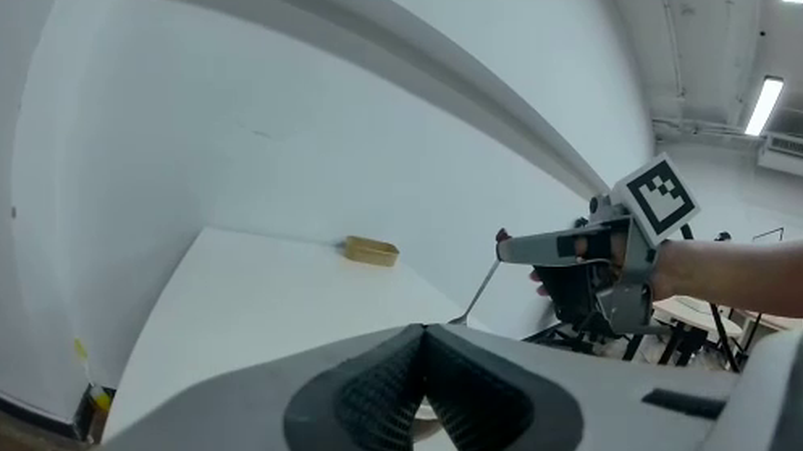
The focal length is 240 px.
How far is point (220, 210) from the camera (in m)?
0.58
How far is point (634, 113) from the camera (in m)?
2.17
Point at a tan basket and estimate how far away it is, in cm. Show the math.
Position in the image: (361, 249)
Opposite edges: (344, 246), (397, 257)
Size in the image = √((397 − 344)² + (257 − 246)²) = 54 px
True size ≈ 16.3 cm
Depth = focal length × true size / size in the image = 240 × 16.3 / 54 = 72.4 cm
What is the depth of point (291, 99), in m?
0.63
